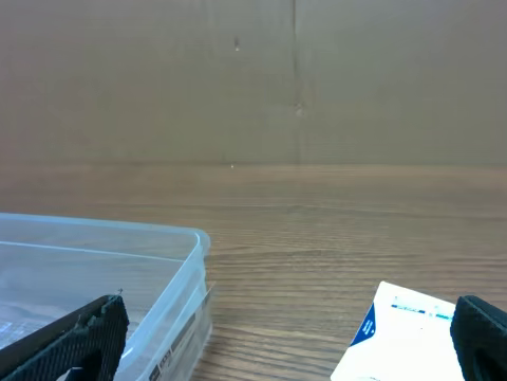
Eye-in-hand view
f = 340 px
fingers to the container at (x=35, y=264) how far 15.0 inches
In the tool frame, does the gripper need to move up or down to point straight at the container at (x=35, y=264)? down
